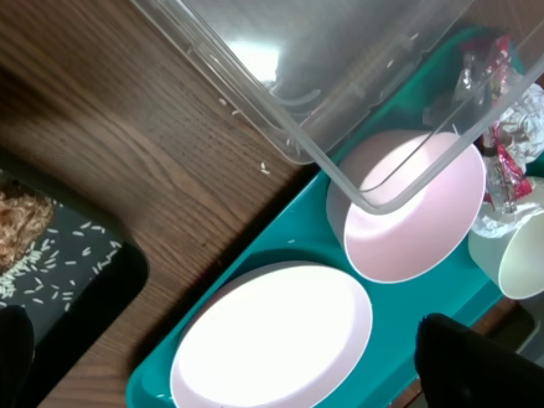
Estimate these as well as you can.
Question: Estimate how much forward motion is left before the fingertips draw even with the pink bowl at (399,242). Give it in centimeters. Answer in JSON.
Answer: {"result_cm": 20.8}

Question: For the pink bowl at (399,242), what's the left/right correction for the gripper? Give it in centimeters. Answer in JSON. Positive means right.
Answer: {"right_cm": 14.4}

